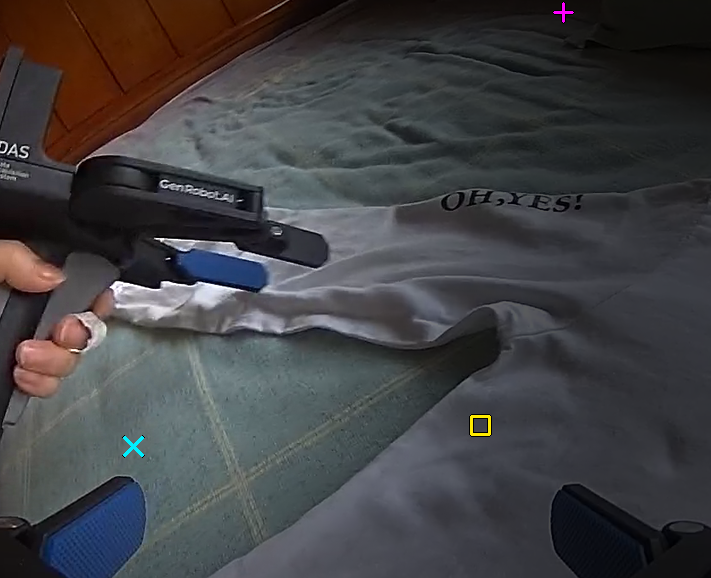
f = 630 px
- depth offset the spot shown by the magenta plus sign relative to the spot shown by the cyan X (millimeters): 300
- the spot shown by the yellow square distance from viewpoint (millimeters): 249
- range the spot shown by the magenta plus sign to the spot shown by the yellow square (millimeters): 564
